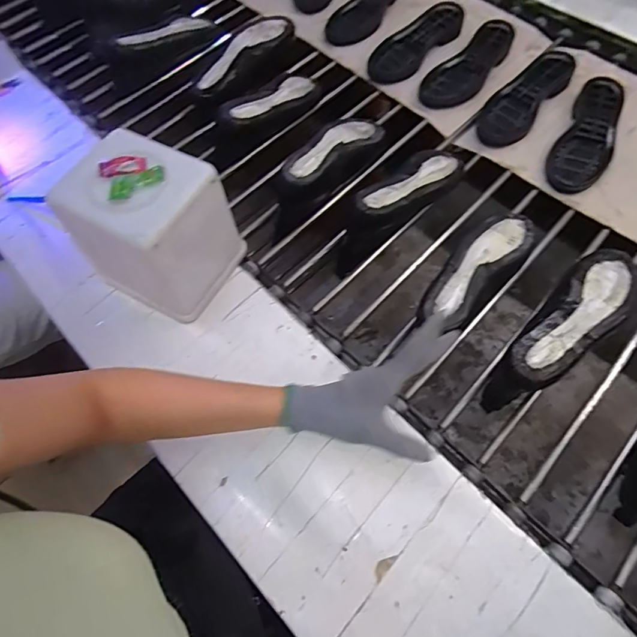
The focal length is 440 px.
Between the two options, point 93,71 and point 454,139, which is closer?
point 454,139

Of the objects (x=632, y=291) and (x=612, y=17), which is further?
(x=612, y=17)

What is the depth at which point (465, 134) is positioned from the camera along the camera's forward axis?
784mm

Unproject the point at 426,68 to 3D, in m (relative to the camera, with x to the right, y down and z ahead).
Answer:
(0.203, -0.468, 0.834)

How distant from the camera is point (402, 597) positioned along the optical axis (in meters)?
0.439

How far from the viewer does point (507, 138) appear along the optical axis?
0.758 meters

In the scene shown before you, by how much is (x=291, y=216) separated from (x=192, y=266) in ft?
0.717

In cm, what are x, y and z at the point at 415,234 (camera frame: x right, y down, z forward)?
(19.0, -16.5, 87.1)

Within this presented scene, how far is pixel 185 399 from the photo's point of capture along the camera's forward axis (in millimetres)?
403

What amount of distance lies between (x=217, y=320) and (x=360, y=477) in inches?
10.46

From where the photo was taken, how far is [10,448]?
0.355 metres

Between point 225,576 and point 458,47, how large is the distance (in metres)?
0.951

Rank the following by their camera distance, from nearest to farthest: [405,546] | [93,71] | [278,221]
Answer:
[405,546]
[278,221]
[93,71]

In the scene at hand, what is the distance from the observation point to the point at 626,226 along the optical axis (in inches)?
26.34

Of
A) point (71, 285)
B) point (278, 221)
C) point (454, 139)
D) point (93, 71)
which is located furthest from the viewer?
point (93, 71)

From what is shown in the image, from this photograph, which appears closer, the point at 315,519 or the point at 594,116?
the point at 315,519

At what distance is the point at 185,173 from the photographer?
0.485m

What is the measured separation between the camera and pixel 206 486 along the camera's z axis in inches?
19.42

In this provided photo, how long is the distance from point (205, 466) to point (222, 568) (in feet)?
0.346

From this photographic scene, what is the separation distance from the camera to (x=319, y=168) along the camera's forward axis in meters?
0.653

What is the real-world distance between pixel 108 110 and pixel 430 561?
3.036 feet

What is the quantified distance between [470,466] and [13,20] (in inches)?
56.76

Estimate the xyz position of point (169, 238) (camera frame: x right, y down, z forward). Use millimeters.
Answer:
(-162, -87, 483)
